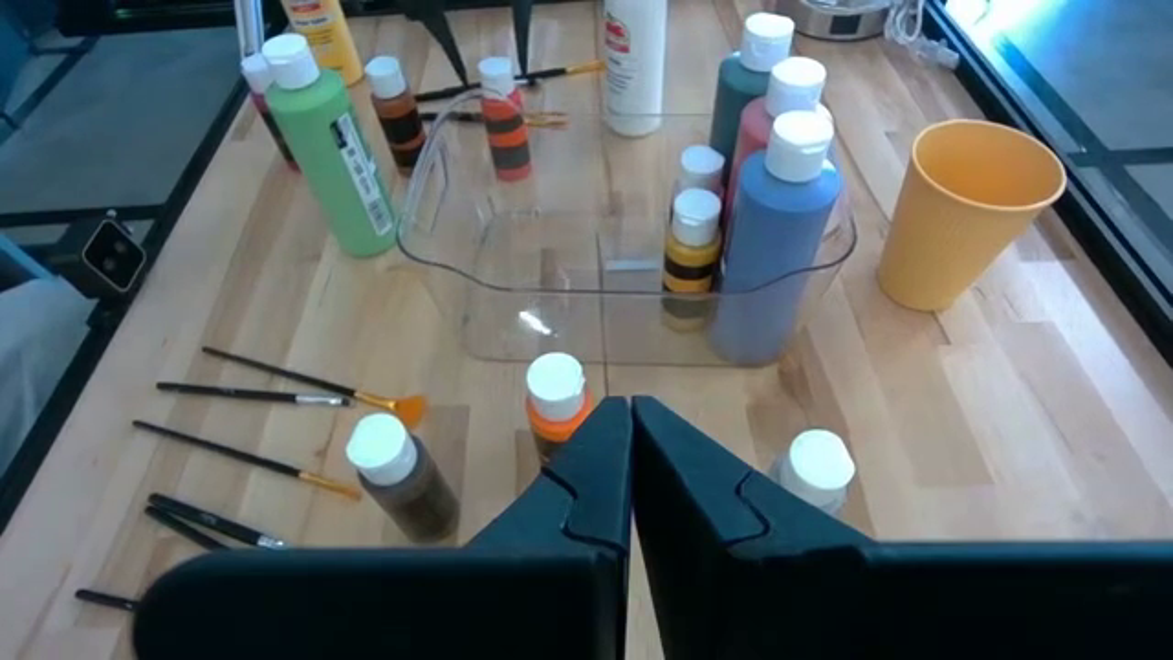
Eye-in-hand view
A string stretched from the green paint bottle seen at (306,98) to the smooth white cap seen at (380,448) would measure 9 inches.
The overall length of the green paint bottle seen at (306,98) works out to 6 inches.
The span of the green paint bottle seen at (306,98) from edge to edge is 2 inches.
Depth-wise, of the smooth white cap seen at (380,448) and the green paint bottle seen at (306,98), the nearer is the smooth white cap.
